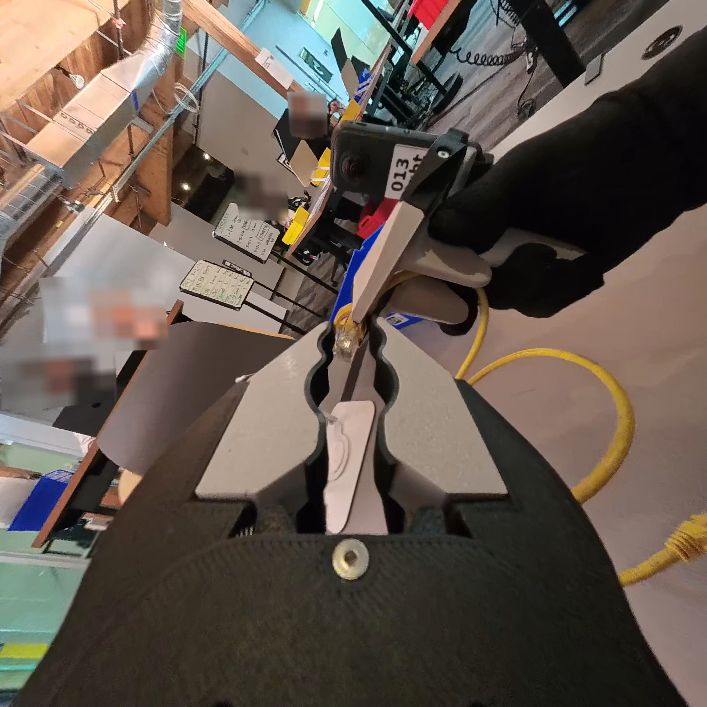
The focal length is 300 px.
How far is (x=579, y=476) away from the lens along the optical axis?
248 millimetres

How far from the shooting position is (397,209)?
145 millimetres

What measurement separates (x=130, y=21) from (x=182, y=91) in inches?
42.86

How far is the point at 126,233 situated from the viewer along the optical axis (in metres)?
4.136

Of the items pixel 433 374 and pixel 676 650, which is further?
pixel 676 650

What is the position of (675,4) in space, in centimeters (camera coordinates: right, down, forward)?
(39.7, -42.9, 36.5)

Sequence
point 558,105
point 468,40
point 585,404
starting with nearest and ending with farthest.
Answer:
point 585,404
point 558,105
point 468,40

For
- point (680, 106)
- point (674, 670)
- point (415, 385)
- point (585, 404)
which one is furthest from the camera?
point (585, 404)

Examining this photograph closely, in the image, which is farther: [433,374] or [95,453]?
[95,453]

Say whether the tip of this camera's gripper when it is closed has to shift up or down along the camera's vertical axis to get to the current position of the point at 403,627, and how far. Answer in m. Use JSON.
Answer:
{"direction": "down", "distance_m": 0.054}

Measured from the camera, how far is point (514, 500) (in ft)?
0.202

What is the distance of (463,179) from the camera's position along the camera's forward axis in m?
0.191

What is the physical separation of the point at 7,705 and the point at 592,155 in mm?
2149

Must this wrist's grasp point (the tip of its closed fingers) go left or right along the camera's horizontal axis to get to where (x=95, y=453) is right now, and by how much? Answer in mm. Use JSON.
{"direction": "left", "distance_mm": 1148}

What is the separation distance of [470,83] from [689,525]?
380.3 cm

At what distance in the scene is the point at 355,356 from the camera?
0.702m

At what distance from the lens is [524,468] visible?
6.8 centimetres

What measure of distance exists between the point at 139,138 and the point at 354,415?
20.547ft

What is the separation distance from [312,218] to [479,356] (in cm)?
224.2

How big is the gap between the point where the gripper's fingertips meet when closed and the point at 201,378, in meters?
0.481

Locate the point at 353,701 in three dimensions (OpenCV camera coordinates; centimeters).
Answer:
(0.0, 4.3, 3.6)

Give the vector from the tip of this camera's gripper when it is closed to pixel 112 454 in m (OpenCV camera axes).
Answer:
(-0.435, 0.198, 0.383)

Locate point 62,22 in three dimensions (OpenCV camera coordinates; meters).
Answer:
(-2.566, -2.917, 2.612)

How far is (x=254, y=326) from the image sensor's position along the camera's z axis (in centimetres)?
476.4

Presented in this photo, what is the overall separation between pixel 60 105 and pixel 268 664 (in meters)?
5.504

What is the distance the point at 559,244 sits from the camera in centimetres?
16.3
